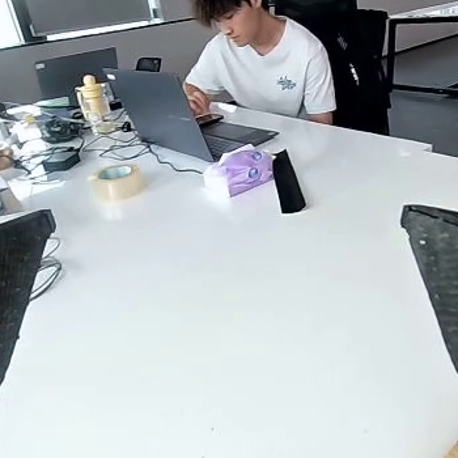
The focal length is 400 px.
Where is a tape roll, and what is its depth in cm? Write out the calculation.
Pixel: (115, 182)
Edges: (94, 189), (141, 175)
Span in the image = sqrt((141 - 94)^2 + (189 - 175)^2) = 49 px
Actual span ≈ 10.6 cm
Distance = focal length * actual span / span in the image = 400 * 10.6 / 49 = 86.5 cm
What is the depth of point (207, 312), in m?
0.522
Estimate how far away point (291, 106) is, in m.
1.246
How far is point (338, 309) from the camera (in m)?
0.495
